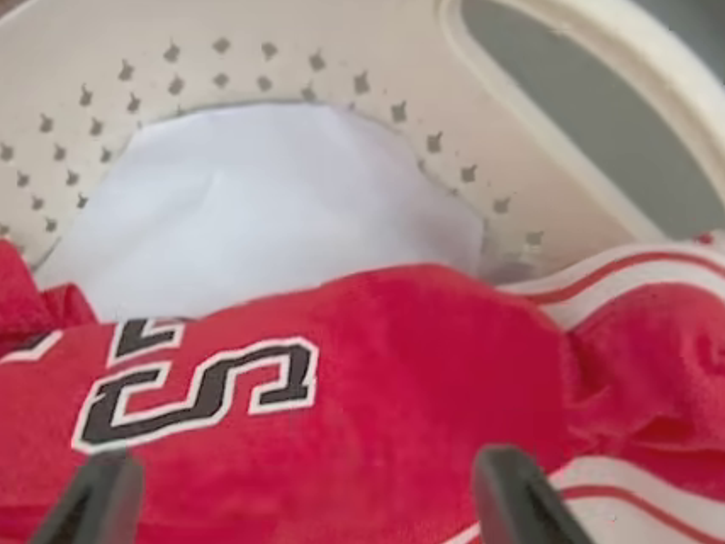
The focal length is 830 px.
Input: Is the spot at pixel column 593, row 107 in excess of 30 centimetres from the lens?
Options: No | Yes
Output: Yes
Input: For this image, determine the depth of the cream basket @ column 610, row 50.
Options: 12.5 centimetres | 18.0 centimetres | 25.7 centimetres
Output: 18.0 centimetres
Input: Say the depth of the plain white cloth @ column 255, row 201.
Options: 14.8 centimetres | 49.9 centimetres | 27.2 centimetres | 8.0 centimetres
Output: 27.2 centimetres
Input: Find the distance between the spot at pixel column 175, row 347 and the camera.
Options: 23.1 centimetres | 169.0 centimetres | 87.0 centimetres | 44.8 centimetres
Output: 23.1 centimetres
